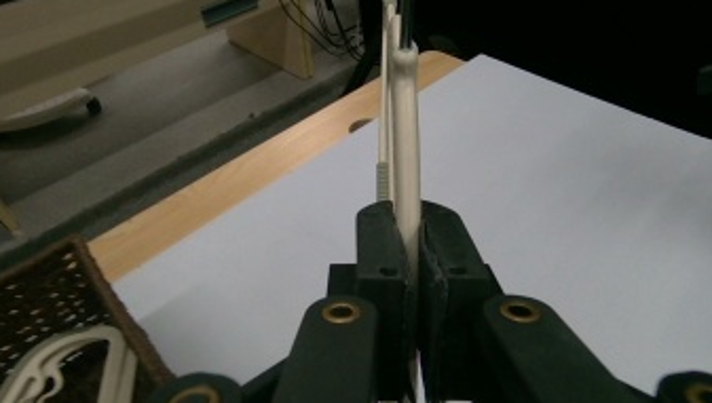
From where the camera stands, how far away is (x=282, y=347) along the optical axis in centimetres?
39.5

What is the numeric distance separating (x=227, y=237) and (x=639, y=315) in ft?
1.325

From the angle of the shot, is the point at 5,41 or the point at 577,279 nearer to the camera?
the point at 577,279

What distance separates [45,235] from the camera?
1322 millimetres

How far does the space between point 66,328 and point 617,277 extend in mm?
486

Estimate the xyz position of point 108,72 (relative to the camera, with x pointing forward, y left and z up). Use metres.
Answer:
(1.359, 0.729, 0.380)

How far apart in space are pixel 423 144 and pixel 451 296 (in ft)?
1.716

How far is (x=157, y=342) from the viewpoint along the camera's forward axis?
15.94 inches

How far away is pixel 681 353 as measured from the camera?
0.372m

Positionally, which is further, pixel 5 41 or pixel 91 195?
pixel 91 195

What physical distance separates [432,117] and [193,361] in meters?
0.425

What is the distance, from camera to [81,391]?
36.8 centimetres

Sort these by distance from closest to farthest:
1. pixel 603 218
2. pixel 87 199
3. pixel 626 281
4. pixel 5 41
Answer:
pixel 626 281
pixel 603 218
pixel 5 41
pixel 87 199

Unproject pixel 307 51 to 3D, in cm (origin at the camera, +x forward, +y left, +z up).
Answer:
(179.9, 18.9, 58.3)

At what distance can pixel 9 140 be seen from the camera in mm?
1676

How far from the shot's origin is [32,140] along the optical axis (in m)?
1.669

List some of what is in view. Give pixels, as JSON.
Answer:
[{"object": "thin hanger", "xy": [406, 119]}]

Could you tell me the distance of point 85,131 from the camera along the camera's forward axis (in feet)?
5.536
